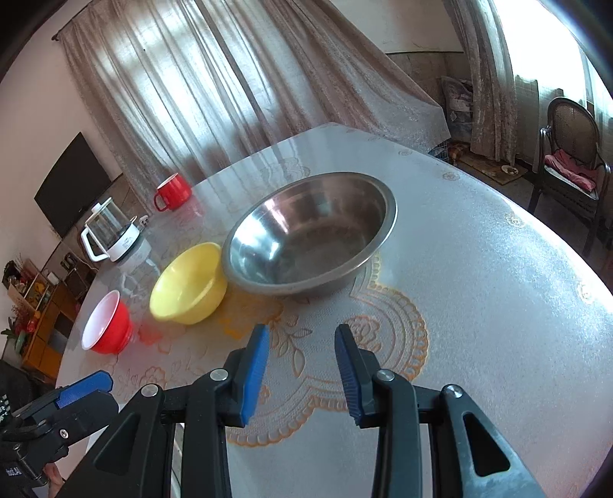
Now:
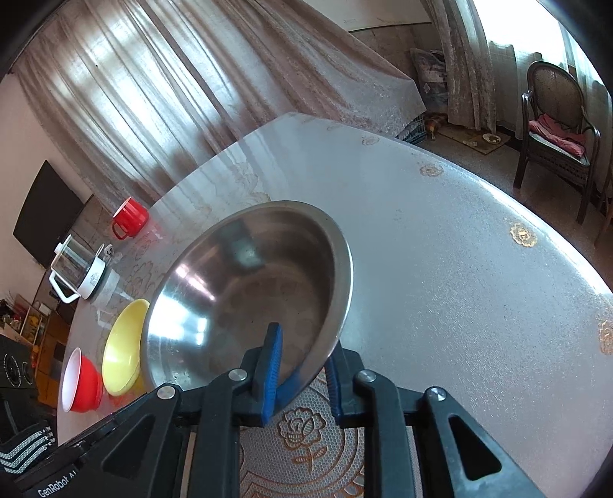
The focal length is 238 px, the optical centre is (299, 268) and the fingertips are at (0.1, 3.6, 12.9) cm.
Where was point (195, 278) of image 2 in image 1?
[277, 213]
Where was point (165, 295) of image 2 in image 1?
[253, 218]
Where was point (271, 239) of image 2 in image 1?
[335, 198]
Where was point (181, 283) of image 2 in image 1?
[267, 212]
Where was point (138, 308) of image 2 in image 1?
[200, 248]
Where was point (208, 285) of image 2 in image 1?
[284, 221]
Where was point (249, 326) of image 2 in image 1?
[310, 256]
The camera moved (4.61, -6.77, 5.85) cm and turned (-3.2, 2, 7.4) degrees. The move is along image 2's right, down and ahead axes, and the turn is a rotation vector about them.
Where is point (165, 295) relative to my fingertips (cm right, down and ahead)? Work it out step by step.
In image 1: (253, 218)
Lens distortion: too large to triangulate
Depth by eye ≈ 18.0 cm
Right of the camera ≈ -11.6 cm
Down from the camera ≈ 2.3 cm
Offset = (right, down, depth) − fingertips = (-11.6, 2.3, 18.0) − (0.1, 3.6, 12.9) = (-11.7, -1.3, 5.1) cm
Would the fingertips close on that exact spot? no
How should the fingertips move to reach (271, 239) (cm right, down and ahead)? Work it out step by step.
In image 1: (335, 198)
Lens distortion: small
Without the rotation = (335, 198) rotated by (3.2, -2, -7.4) degrees = (317, 180)
Shift in y = 180 − 239 = -59 px
Pixels from centre = 180 − 268 = -88 px
Depth = (focal length × move down − pixels from centre × move ahead) / shift = (238 × (-6.77) − (-88) × 5.85) / (-59) = (-1611.26 − (-514.8)) / (-59) = -1096.46 / (-59) = 18.6 cm
Right of the camera = (x − centre x) × depth / focal length = (271 − 299) × 18.6 / 238 = -2.2 cm
Down from the camera = (y − centre y) × depth / focal length = (239 − 268) × 18.6 / 238 = -2.3 cm
Offset = (right, down, depth) − fingertips = (-2.2, -2.3, 18.6) − (0.1, 3.6, 12.9) = (-2.3, -5.9, 5.7) cm
Would the fingertips close on that exact spot? no
